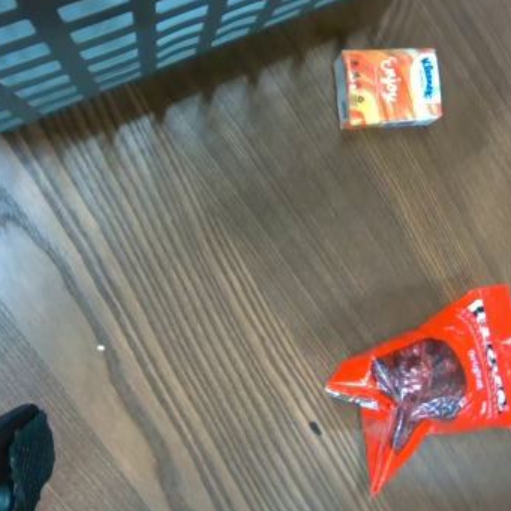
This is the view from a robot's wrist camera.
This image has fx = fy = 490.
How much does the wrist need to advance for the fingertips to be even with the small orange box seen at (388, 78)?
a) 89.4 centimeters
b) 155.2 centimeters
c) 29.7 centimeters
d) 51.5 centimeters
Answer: c
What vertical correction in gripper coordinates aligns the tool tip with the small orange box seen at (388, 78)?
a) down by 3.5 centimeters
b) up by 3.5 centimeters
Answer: b
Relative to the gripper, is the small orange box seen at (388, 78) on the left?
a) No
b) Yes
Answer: a
